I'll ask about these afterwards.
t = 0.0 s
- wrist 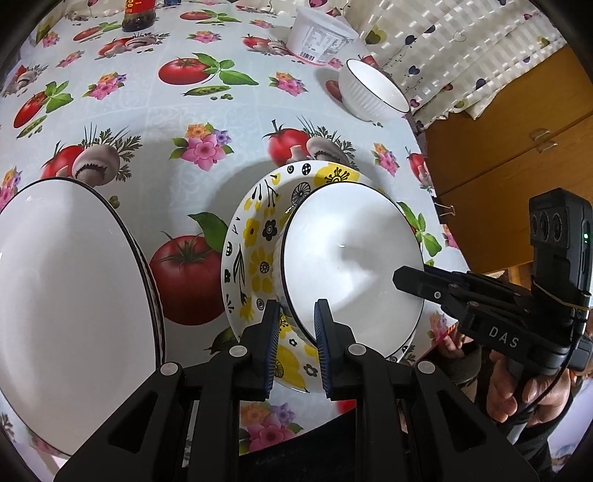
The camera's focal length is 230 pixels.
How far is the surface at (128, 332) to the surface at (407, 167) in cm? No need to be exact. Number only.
41
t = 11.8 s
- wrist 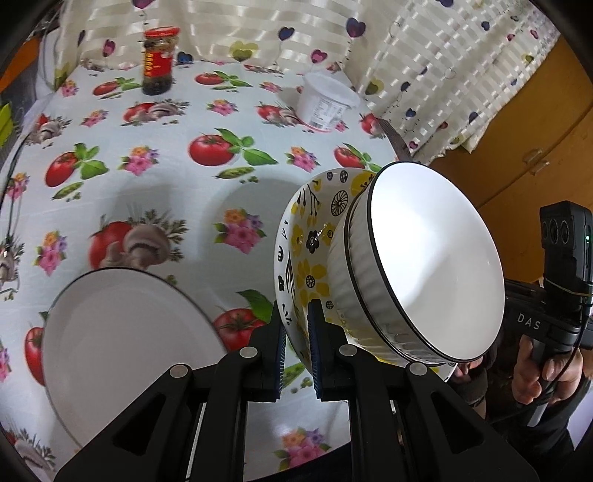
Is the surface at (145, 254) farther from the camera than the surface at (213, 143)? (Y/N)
N.
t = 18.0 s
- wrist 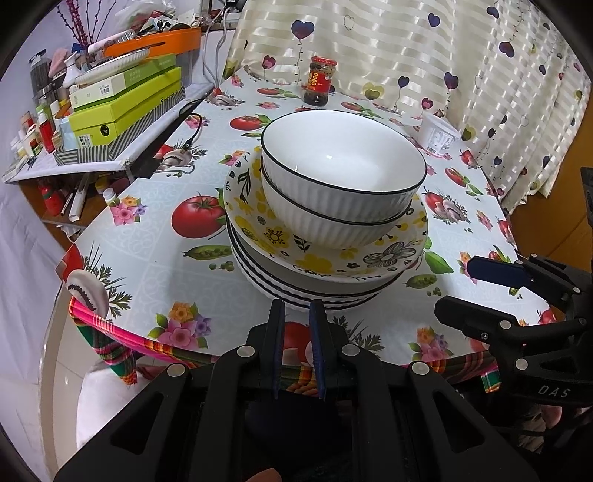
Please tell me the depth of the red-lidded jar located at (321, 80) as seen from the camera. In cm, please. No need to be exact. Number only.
45
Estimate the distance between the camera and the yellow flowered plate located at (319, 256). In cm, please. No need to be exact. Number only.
19
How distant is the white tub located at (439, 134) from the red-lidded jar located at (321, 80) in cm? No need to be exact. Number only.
32
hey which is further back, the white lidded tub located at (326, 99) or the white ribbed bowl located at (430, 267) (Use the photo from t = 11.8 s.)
white lidded tub
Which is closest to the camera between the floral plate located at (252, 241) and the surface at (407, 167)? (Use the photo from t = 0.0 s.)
floral plate located at (252, 241)
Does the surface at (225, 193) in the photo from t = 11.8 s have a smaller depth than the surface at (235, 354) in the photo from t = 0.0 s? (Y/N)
N.
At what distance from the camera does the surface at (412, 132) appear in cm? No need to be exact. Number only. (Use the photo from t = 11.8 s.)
79
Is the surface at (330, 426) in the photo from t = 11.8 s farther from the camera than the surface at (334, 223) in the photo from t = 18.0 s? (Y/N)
Y.
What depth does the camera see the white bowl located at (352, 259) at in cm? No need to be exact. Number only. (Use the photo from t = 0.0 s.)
18
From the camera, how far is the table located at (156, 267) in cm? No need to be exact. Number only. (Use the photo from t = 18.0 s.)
20
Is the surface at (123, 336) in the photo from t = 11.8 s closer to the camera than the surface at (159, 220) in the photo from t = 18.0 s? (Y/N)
Y.
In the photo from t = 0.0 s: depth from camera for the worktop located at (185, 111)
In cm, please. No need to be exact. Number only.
18
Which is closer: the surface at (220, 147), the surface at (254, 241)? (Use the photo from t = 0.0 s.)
surface at (254, 241)
